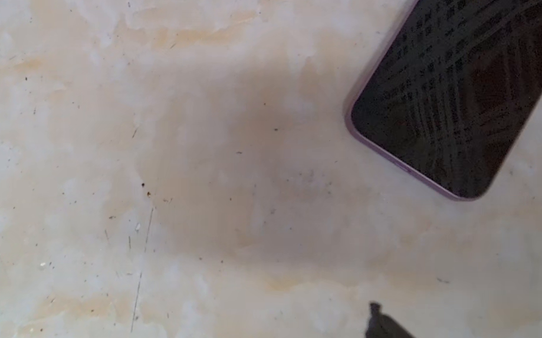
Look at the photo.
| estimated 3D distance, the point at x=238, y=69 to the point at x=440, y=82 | 10.0cm |
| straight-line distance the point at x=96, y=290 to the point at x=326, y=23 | 18.2cm |
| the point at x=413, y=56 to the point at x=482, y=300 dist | 11.2cm |
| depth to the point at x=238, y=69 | 21.7cm |
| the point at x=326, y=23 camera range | 22.7cm |
